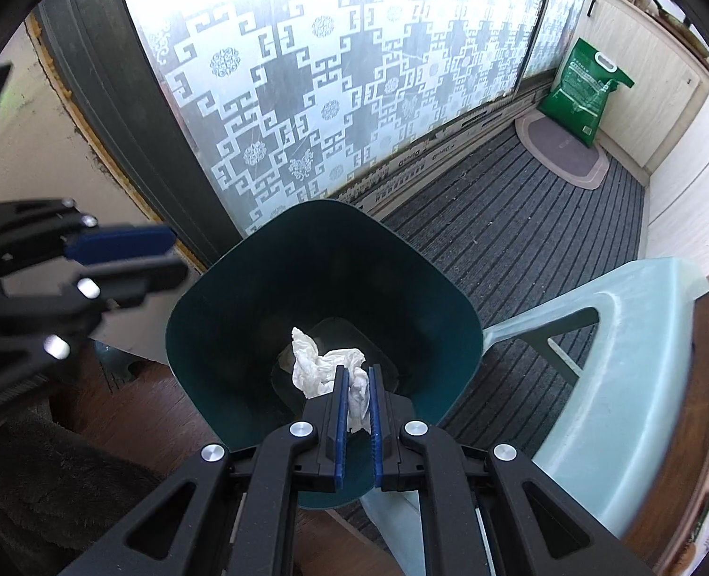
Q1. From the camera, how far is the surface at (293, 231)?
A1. 281 millimeters, roughly.

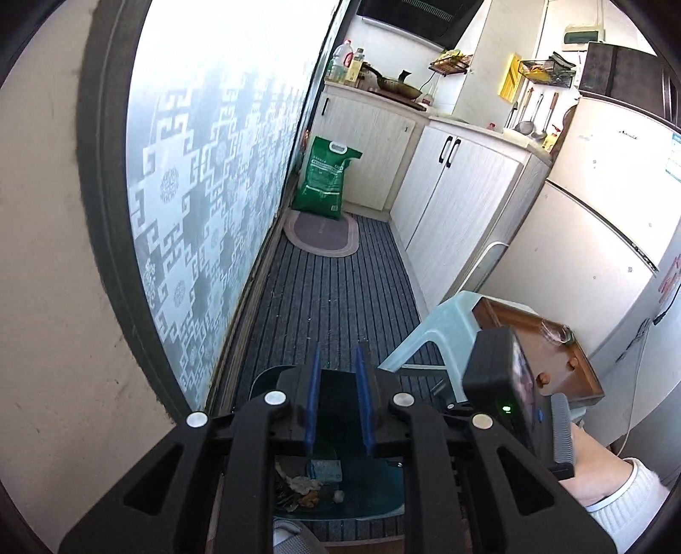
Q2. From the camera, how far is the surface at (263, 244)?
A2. 838 millimeters, roughly.

